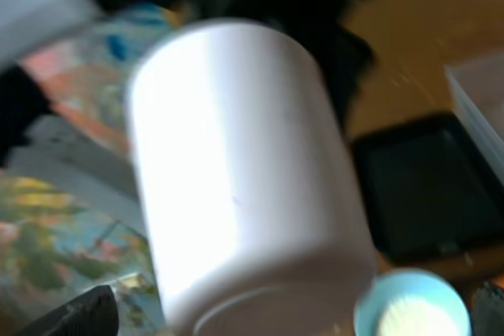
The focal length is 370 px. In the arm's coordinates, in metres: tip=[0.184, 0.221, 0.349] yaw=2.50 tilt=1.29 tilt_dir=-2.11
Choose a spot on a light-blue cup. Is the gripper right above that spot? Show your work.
Light-blue cup: pixel (405, 283)
Spot straight below the gripper: (294, 315)
Error right in the picture ≈ 0.021 m
Error up in the picture ≈ 0.202 m
Picture right, in the arm's axes = (cos(yaw), sin(yaw)) = (cos(2.50), sin(2.50)) = (-0.801, 0.598)
Picture up, in the arm's axes = (-sin(yaw), cos(yaw)) = (-0.598, -0.801)
Move = error right * picture right + error up * picture up = 0.021 * (-0.801, 0.598) + 0.202 * (-0.598, -0.801) = (-0.138, -0.149) m
Goal = tip + move = (0.184, 0.221) + (-0.138, -0.149) = (0.046, 0.072) m
Length of the move = sqrt((-0.138)^2 + (-0.149)^2) = 0.203 m
Lined up (within 0.02 m)? 0.203 >= 0.02, so no
